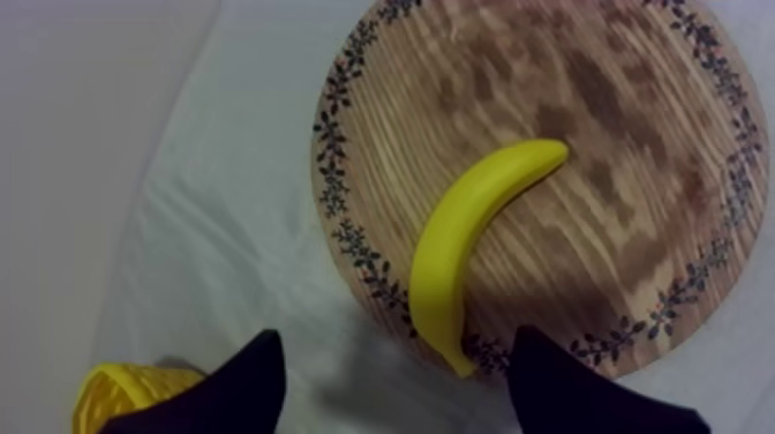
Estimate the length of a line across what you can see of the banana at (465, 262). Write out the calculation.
Actual size ≈ 14.4 cm
Endpoints: (429, 345), (517, 143)
Apparent size = √((517 - 429)² + (345 - 143)²) = 220 px
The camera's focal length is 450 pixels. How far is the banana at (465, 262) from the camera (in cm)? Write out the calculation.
Distance from the camera = focal length · actual size / apparent size = 450 · 14.4 / 220 = 29.5 cm
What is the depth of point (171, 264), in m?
0.416
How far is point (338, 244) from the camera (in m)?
0.334
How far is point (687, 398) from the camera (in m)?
0.238
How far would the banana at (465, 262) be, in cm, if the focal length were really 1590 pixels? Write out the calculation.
Distance from the camera = focal length · actual size / apparent size = 1590 · 14.4 / 220 = 104.1 cm
